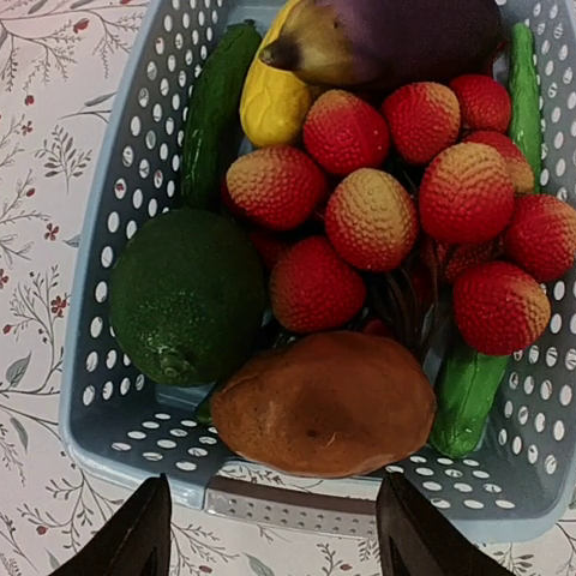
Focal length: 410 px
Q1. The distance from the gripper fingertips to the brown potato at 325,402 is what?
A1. 1.7 inches

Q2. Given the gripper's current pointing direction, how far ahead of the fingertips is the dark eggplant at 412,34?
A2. 4.4 inches

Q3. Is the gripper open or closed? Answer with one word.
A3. Open

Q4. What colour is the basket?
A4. The basket is a greyish blue.

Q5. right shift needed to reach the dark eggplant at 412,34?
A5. yes

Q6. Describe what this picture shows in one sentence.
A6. A plastic basket with holes in its sides sits on a floral-patterned cloth and holds fruits and vegetables, including red bumpy lychee-like fruits, an eggplant and a brown potato, with two dark gripper fingers at the bottom edge.

